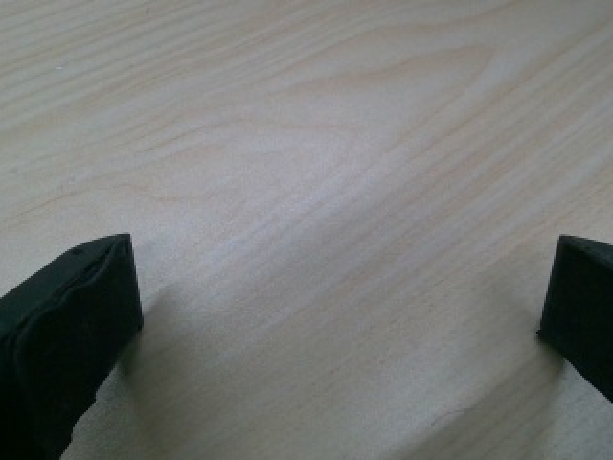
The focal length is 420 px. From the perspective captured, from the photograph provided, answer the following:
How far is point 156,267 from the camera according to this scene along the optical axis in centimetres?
10.2

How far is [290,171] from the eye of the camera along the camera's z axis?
114 mm

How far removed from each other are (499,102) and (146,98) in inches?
4.21

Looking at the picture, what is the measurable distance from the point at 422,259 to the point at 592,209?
0.05 m

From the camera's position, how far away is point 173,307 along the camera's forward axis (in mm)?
97

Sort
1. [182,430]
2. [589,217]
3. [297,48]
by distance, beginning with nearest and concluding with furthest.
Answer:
[182,430], [589,217], [297,48]

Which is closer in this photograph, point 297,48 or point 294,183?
point 294,183

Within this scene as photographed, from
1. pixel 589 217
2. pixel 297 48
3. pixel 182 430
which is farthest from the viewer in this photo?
pixel 297 48

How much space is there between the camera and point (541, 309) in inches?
3.84

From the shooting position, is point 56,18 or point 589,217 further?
point 56,18

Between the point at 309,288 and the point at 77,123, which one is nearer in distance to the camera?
the point at 309,288

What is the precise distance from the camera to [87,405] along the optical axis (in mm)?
69

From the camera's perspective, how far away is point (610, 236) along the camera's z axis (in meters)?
0.11

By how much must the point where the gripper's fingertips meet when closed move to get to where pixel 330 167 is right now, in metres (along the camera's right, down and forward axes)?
(-0.002, -0.025, 0.001)

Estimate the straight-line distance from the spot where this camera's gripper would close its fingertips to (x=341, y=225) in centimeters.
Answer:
1.1

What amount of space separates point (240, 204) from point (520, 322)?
0.07 m

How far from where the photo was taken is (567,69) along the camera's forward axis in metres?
0.13

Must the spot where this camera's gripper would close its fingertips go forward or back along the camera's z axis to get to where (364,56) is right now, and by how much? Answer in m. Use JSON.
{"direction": "forward", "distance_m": 0.020}

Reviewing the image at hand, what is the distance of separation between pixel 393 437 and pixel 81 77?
135 mm

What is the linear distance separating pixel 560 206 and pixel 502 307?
34mm

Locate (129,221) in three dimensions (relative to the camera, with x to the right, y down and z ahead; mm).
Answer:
(-46, -2, 108)

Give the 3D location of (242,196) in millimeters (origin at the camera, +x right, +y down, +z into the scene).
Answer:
(-17, -9, 111)

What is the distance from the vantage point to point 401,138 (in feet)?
0.39

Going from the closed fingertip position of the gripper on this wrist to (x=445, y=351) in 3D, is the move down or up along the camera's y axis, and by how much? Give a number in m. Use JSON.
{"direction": "down", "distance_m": 0.020}

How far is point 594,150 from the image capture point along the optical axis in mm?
117

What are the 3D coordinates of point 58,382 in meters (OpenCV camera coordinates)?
(-0.037, 0.023, 0.061)

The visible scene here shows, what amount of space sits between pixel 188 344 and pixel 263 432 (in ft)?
0.08
